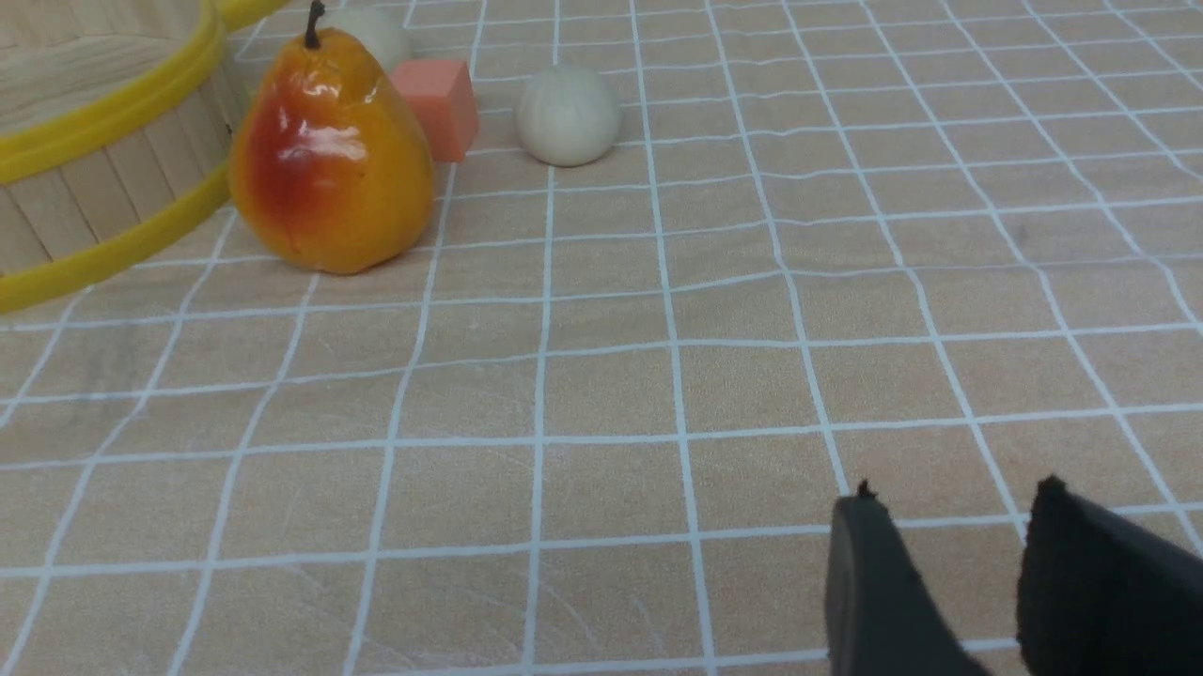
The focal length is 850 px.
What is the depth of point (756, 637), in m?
0.239
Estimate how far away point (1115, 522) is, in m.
0.099
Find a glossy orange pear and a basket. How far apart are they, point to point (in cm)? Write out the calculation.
Glossy orange pear: at (332, 167), depth ≈ 32.2 cm
Basket: at (123, 90), depth ≈ 35.0 cm
Difference across the image ≈ 10.2 cm
Depth difference = 35.0 - 32.2 = 2.8 cm
Distance = sqrt(difference across the image^2 + depth difference^2) = sqrt(10.2^2 + 2.8^2) = 10.6 cm
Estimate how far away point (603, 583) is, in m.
0.252
